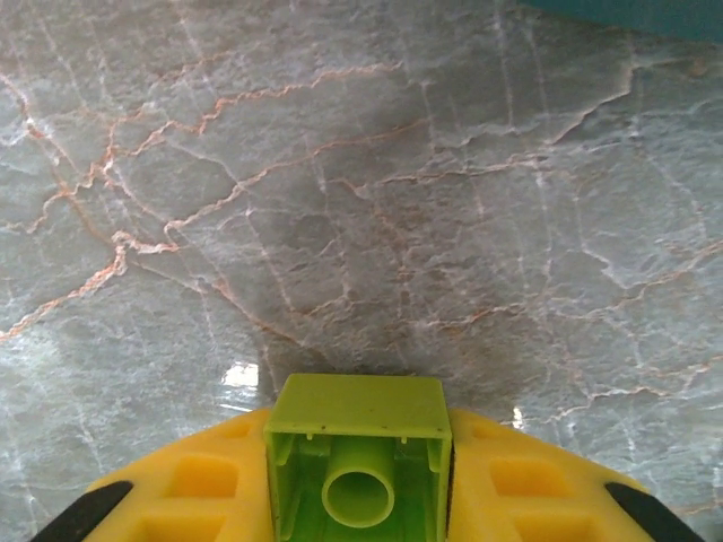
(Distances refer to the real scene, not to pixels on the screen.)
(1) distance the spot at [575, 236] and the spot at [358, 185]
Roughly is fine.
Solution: roughly 44 mm
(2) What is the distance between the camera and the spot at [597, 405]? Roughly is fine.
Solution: roughly 95 mm
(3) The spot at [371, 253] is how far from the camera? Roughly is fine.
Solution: roughly 91 mm
